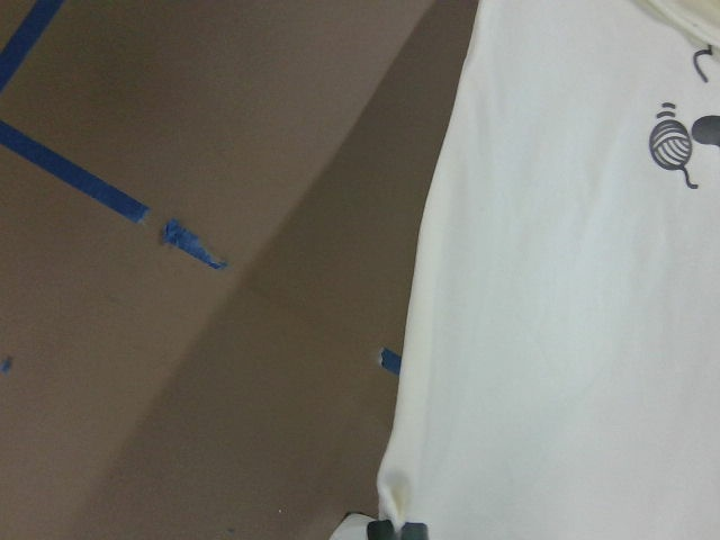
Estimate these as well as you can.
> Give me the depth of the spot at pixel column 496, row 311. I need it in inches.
Approximately 11.0 in.
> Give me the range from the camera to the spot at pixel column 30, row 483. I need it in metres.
The depth is 0.257 m.
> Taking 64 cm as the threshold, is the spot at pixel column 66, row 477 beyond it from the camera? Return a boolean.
false
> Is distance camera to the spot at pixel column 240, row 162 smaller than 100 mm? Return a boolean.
false
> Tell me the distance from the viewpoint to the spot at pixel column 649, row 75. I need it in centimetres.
Estimated at 31.2 cm.
